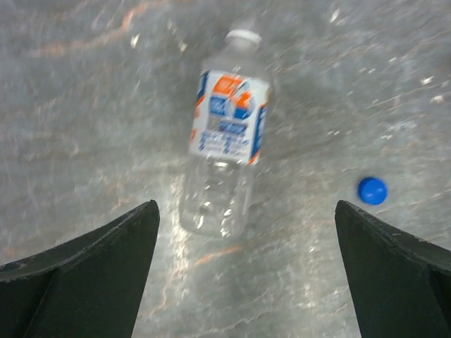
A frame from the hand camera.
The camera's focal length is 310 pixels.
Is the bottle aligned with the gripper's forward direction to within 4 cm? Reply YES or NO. YES
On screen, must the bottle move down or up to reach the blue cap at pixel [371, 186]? down
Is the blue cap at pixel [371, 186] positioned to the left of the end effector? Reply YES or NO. NO
